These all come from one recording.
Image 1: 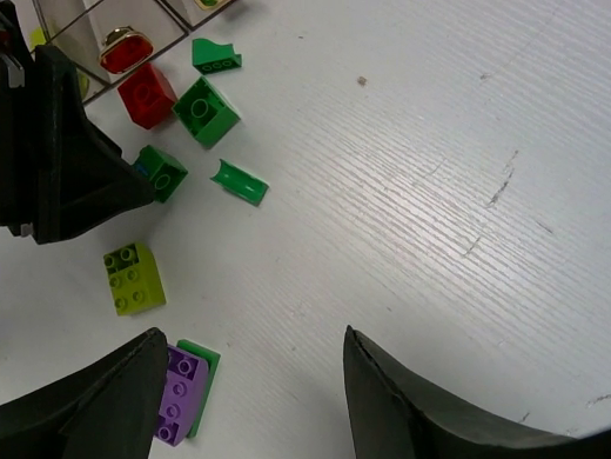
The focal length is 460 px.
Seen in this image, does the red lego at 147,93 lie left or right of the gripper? left
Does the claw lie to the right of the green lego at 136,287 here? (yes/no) yes
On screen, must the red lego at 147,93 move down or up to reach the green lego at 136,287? down
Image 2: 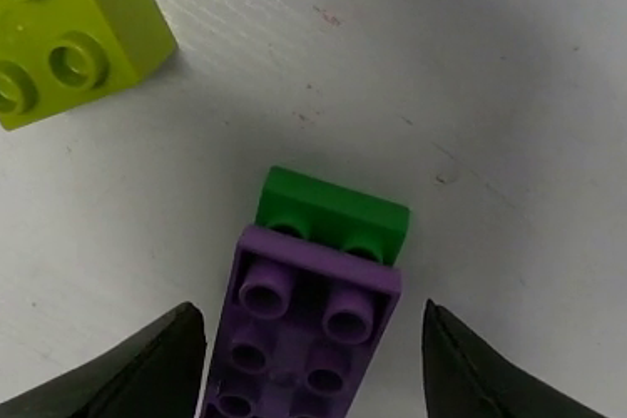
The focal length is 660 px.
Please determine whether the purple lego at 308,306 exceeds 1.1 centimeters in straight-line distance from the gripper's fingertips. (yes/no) yes
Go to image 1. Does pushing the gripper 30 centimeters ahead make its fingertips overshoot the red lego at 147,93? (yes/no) yes
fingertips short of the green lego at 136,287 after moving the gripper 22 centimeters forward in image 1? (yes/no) no
